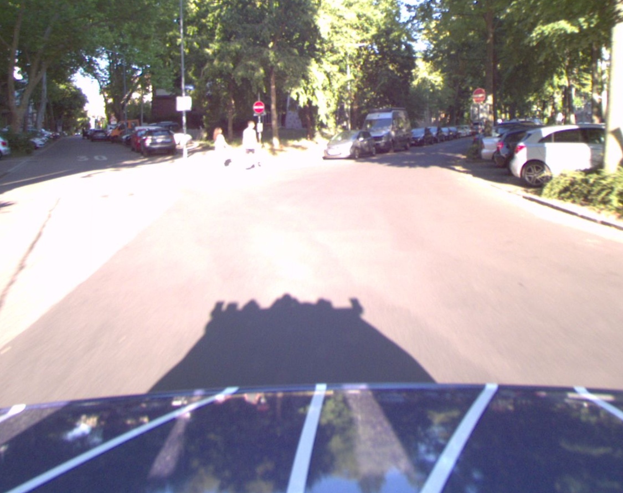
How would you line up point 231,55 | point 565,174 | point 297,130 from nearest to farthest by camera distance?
point 565,174 < point 231,55 < point 297,130

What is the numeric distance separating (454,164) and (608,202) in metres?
10.4

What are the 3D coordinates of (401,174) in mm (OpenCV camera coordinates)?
(2812, -2207, 15383)

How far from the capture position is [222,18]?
87.0 ft

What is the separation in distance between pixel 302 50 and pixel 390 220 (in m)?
25.0

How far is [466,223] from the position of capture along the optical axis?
7.95 m

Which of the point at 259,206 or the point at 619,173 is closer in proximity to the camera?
the point at 619,173

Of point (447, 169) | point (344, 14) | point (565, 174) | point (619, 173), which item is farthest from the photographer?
point (344, 14)

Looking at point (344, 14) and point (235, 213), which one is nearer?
point (235, 213)

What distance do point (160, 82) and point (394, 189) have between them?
4800 cm

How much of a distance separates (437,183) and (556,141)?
10.1ft

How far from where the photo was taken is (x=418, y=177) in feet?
47.3

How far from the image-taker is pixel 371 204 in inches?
388

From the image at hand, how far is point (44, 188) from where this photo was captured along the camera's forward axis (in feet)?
46.4

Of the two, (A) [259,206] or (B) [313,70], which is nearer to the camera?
(A) [259,206]

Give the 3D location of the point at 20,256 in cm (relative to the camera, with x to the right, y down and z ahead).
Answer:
(-386, 9, 700)

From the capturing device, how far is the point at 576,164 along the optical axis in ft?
35.9

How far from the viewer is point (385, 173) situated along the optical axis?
15.9 meters

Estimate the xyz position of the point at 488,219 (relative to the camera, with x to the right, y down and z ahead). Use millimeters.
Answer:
(2930, -463, 8337)

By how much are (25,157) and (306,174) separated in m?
19.6

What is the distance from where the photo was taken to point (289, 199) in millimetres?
11310

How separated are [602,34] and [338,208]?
21.6ft

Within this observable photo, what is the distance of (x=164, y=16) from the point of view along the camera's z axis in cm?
3228
